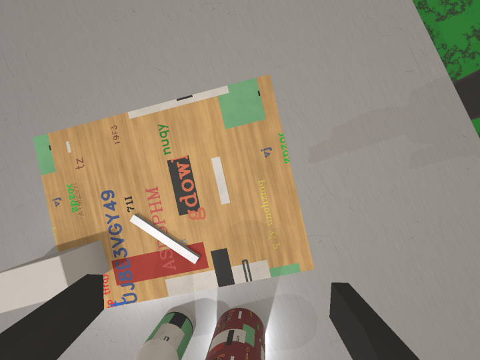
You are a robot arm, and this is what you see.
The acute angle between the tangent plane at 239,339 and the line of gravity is 0°.
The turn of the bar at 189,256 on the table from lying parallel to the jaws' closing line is 30°.
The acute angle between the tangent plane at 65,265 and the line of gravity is 1°.
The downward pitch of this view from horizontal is 84°.
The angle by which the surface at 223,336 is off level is 90°.
